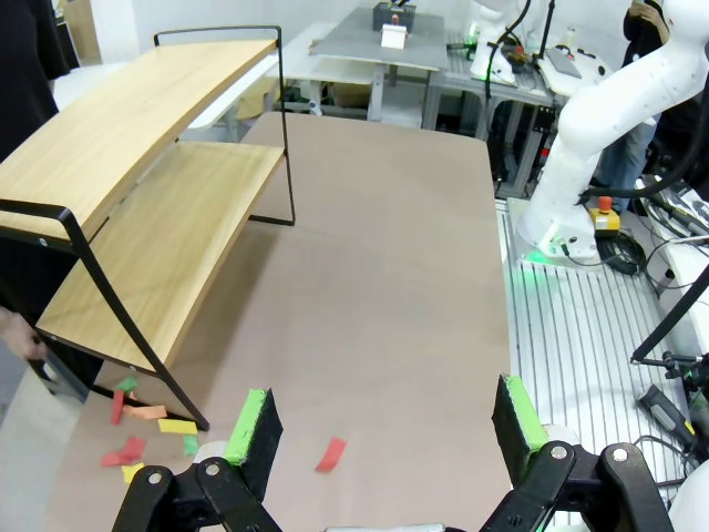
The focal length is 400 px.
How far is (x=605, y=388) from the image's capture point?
68.0 centimetres

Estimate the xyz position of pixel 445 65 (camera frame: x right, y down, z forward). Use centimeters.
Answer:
(40.2, -95.6, 166.9)

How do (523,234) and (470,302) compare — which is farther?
(523,234)

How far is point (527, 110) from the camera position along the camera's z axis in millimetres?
2295

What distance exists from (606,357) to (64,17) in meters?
2.637

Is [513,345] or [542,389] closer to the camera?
[542,389]

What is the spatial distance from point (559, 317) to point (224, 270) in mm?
687

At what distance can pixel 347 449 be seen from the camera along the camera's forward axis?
466 millimetres

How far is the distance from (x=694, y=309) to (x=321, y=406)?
2.734 ft

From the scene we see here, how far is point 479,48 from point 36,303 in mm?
2036

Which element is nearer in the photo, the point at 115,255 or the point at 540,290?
the point at 115,255

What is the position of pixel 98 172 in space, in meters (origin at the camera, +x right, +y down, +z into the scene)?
(-0.205, -0.078, 0.262)

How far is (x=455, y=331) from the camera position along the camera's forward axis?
0.591 metres

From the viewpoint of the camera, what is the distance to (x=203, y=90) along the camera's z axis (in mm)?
353

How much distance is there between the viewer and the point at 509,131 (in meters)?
2.464

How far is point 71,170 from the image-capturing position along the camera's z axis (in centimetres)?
26.5

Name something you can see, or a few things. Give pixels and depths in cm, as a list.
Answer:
- shelf (145, 166): 28.1 cm
- table (388, 267): 67.0 cm

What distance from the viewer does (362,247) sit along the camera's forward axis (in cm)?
69.9
